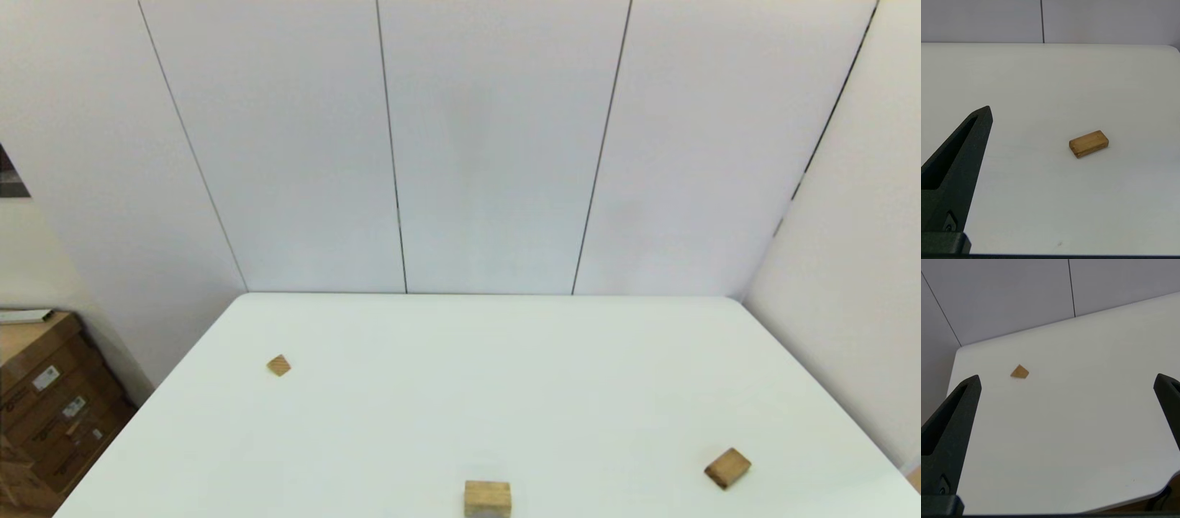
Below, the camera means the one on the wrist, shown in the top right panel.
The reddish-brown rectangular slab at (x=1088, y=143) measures 3.2 centimetres across.
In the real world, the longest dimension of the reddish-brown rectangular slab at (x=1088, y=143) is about 6.2 centimetres.
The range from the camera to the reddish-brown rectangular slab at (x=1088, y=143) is 40.2 centimetres.
